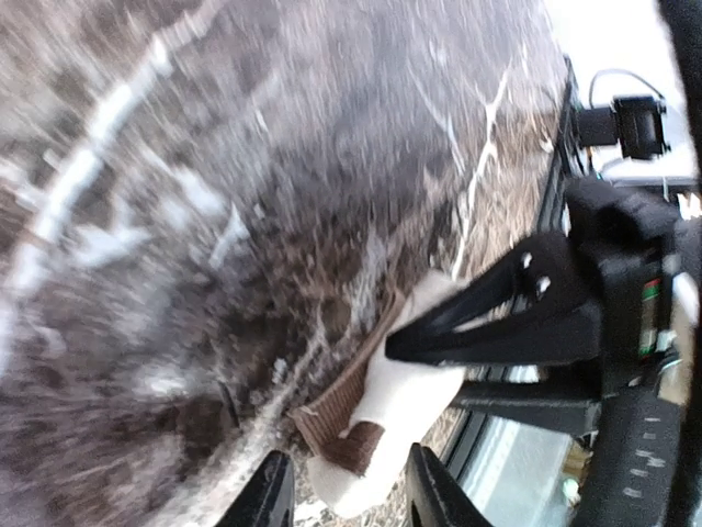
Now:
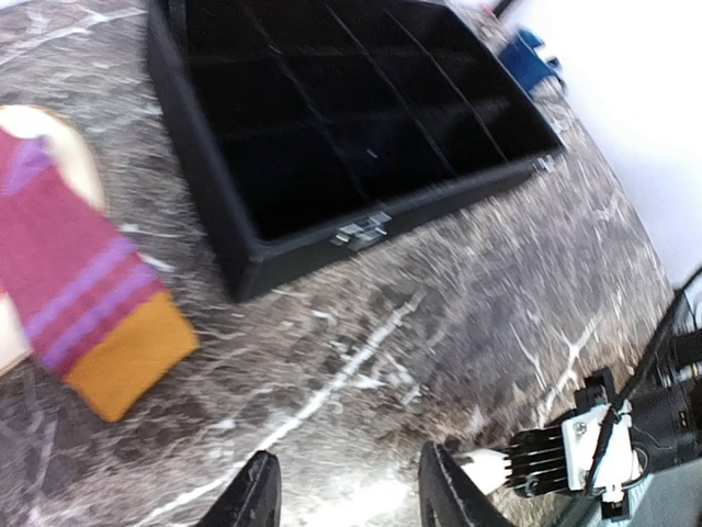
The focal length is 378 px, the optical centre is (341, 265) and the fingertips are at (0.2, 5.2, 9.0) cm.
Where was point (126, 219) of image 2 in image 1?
out of view
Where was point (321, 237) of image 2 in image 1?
out of view
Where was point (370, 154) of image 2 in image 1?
out of view
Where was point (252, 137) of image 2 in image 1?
out of view
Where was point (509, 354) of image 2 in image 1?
[409, 114]
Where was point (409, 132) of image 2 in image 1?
out of view
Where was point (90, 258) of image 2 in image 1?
out of view
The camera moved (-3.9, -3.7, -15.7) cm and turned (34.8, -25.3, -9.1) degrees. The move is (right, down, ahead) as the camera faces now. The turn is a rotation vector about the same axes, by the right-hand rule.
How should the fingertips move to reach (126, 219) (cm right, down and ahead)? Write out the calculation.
Same point in image 1: out of view, so can't triangulate
Estimated depth ≈ 22.2 cm
Right of the camera ≈ -14.3 cm
Down from the camera ≈ -3.1 cm
Offset = (right, down, depth) - fingertips = (-14.3, -3.1, 22.2) - (0.2, 5.2, 9.0) = (-14.5, -8.3, 13.2) cm
If I closed now, would that point be between the fingertips? no
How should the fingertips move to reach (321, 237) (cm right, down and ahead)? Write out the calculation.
Same point in image 1: out of view, so can't triangulate
Estimated depth ≈ 18.5 cm
Right of the camera = (x - centre x) × depth / focal length = (321 - 341) × 18.5 / 378 = -1.0 cm
Down from the camera = (y - centre y) × depth / focal length = (237 - 265) × 18.5 / 378 = -1.4 cm
Offset = (right, down, depth) - fingertips = (-1.0, -1.4, 18.5) - (0.2, 5.2, 9.0) = (-1.2, -6.6, 9.5) cm
If I closed now, would that point be between the fingertips? no
